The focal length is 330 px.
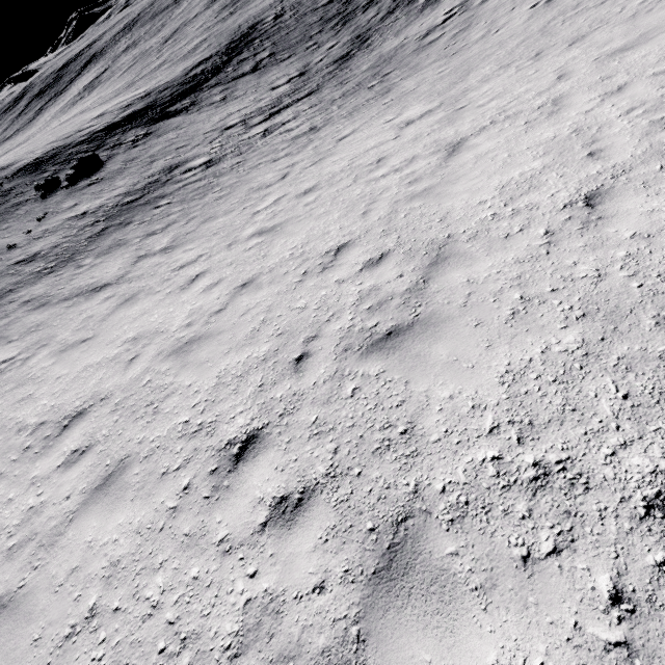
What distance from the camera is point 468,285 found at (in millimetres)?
4684

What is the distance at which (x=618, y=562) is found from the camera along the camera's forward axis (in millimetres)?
2250

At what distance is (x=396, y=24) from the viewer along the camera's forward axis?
18.8 meters

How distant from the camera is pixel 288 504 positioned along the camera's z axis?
3.46m

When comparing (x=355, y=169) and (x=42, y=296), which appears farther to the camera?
(x=42, y=296)

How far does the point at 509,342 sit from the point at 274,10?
40.5 m

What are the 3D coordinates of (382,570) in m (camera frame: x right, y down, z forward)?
(0.42, 1.99, 2.77)

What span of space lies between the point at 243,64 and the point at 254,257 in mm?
26537

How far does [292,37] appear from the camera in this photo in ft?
81.8

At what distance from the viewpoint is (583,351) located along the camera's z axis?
3.35 meters

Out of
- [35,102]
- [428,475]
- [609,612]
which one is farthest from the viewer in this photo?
[35,102]

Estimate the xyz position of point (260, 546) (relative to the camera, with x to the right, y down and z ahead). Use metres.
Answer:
(-0.71, 2.10, 3.28)

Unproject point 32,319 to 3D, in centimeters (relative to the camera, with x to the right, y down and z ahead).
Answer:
(-918, -40, 1019)

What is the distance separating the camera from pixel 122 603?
338 cm

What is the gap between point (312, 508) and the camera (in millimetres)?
3344

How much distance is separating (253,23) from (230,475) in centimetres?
4145

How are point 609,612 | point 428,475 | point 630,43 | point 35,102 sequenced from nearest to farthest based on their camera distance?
point 609,612 < point 428,475 < point 630,43 < point 35,102

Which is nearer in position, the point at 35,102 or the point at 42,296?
the point at 42,296

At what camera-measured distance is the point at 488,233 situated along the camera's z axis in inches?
208

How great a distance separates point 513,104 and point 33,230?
21.8 meters

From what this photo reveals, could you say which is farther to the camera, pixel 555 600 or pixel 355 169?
pixel 355 169

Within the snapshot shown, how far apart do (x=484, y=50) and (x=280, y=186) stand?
353 inches

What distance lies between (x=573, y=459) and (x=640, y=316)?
68.8 inches
